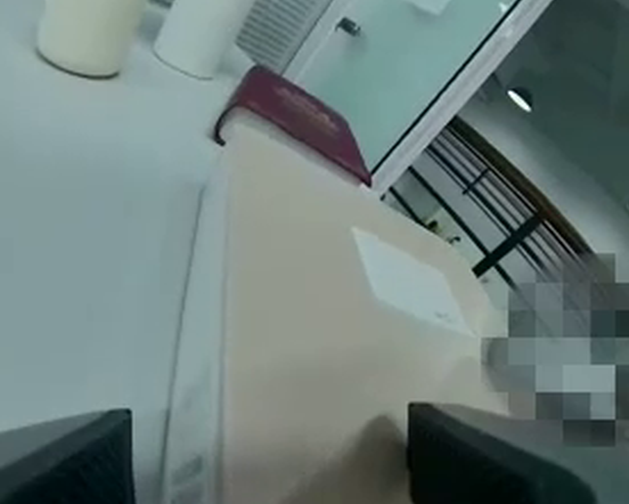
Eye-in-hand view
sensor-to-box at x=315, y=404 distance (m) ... 0.10
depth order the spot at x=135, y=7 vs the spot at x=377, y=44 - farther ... spot at x=377, y=44
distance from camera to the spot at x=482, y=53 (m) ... 1.47
